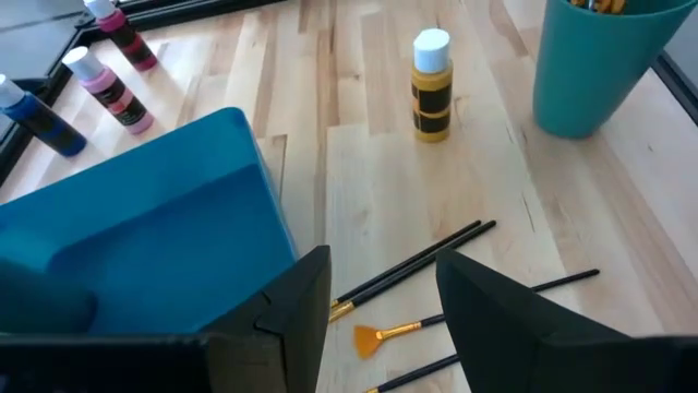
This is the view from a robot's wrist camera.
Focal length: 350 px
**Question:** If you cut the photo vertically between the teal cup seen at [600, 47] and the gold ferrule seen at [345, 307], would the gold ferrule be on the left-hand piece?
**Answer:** Yes

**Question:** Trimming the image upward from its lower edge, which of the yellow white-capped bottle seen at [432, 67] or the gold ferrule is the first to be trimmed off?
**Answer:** The gold ferrule

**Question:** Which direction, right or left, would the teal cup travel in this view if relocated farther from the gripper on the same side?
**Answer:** Right

